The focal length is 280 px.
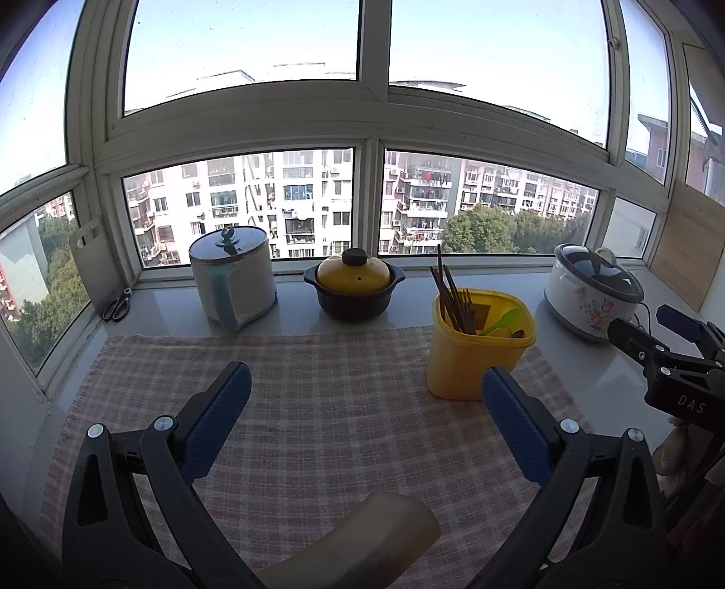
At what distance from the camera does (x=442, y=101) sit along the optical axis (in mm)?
528

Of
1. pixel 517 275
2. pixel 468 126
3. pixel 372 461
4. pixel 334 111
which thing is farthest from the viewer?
pixel 517 275

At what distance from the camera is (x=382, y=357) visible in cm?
46.8

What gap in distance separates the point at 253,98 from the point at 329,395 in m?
0.571

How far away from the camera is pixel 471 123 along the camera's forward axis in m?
0.515

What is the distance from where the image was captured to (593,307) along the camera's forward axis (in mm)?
445

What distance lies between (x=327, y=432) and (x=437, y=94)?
70.6cm

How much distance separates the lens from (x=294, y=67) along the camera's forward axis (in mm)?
434

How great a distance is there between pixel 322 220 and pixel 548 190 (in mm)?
699

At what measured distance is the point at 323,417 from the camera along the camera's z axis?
0.360 m

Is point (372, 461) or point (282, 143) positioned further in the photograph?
point (282, 143)

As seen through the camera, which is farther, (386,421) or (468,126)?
(468,126)

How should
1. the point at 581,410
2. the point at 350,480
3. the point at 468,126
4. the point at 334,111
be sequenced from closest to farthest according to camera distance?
the point at 350,480 → the point at 581,410 → the point at 334,111 → the point at 468,126

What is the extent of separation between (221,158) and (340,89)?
0.313 m

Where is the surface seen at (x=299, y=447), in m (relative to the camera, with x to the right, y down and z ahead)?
(-0.084, 0.212, 0.315)

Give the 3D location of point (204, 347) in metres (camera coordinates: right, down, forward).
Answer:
(-0.297, 0.115, 0.454)

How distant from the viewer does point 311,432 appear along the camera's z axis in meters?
0.338

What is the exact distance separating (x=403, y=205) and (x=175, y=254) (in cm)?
63.7

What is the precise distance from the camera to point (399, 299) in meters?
0.624

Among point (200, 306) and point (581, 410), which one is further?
point (200, 306)

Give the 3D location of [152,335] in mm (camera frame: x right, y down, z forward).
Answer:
(-448, 105, 463)

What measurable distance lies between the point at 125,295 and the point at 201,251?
357 mm

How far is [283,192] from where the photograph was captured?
617 mm
